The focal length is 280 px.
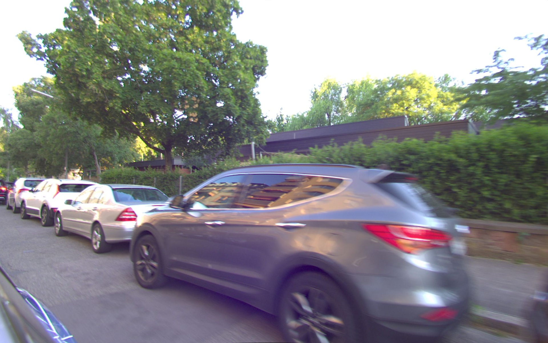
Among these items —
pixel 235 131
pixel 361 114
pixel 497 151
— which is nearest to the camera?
pixel 497 151

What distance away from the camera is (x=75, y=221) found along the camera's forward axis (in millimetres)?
6629

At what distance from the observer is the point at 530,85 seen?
23.3ft

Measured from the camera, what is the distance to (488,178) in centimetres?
596

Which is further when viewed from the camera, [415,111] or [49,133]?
[415,111]

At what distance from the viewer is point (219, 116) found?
11175mm

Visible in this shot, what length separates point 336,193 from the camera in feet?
8.23

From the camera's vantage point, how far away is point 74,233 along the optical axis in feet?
26.7

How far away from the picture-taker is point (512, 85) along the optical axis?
285 inches

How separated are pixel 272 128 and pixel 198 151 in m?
5.86

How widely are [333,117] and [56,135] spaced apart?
120 ft

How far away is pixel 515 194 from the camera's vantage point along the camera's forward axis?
563 cm

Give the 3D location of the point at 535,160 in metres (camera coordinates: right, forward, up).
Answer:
(5.00, 5.36, 0.18)

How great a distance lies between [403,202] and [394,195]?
98mm

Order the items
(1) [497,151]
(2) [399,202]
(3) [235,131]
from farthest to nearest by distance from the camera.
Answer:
1. (3) [235,131]
2. (1) [497,151]
3. (2) [399,202]

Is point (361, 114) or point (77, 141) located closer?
point (77, 141)

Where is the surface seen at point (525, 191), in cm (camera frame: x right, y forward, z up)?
(494, 550, -39)

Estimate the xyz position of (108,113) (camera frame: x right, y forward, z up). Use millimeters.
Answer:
(-8321, 14724, 2851)

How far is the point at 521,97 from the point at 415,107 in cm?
2487

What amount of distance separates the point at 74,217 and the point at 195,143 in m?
9.83

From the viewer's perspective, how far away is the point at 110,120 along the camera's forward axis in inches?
604

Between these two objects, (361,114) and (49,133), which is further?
(361,114)

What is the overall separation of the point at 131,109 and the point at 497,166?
1623 cm
